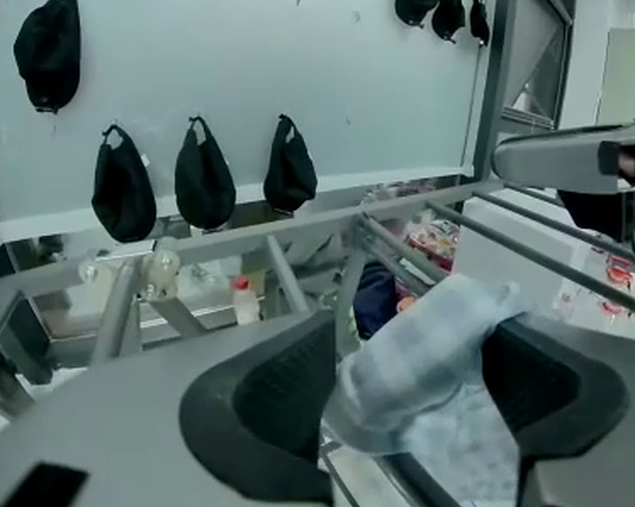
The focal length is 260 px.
Question: I need to know: is the point at column 296, row 256 over 90 centimetres from the camera? Answer yes or no.
Answer: No.

Question: In this image, which is closer: the point at column 539, row 73 or the point at column 561, row 165? Reply in plain English.
Answer: The point at column 561, row 165 sits closer.

Question: hey which is further back, the point at column 184, row 216 or the point at column 260, row 233
Reply in plain English.
Answer: The point at column 184, row 216 is further away.

Question: How far is the point at column 501, row 78 from the point at column 296, row 256 (centimetres)? Reply in plain English.
Answer: Roughly 104.1 centimetres.

Question: How far is the point at column 260, row 233 located from the point at column 561, row 165 (centimetres)? Reply in plain English.
Answer: I get 23.6 centimetres.

